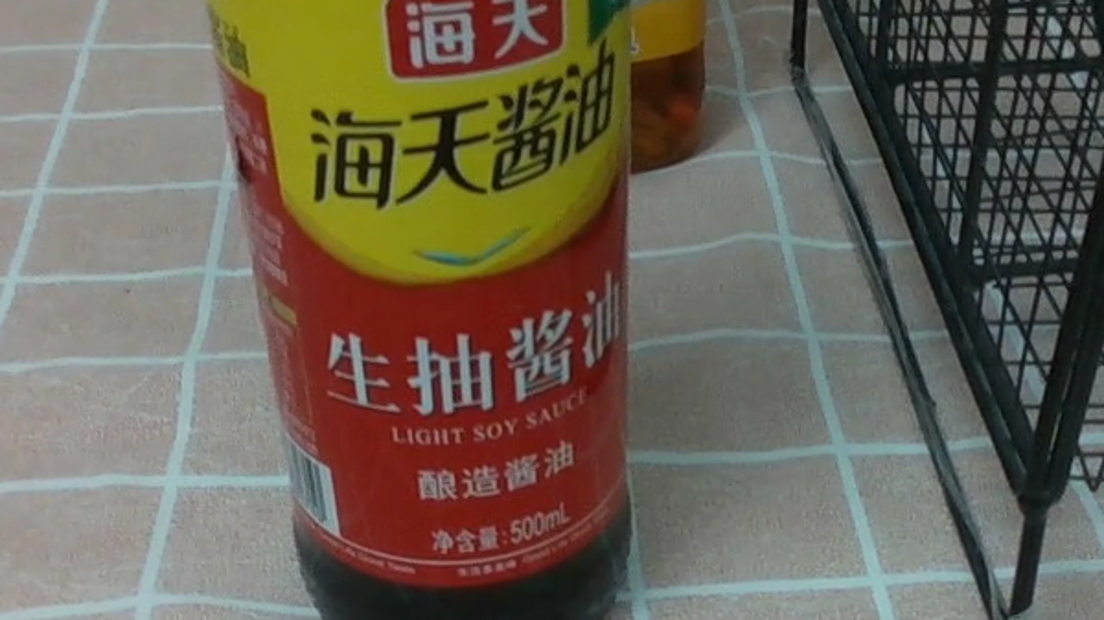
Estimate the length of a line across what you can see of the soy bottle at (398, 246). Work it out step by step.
Real span ≈ 5.6 cm
Opposite edges: (250, 248), (626, 245)
Apparent span = √((626 − 250)² + (248 − 245)²) = 376 px
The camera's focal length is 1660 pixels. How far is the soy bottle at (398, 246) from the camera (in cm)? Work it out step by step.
Distance = focal length × real span / apparent span = 1660 × 5.6 / 376 = 24.7 cm
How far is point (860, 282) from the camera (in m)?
0.410
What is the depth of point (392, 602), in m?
0.288
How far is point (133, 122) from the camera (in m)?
0.467
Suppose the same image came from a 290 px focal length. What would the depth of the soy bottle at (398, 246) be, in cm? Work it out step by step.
Distance = focal length × real span / apparent span = 290 × 5.6 / 376 = 4.3 cm
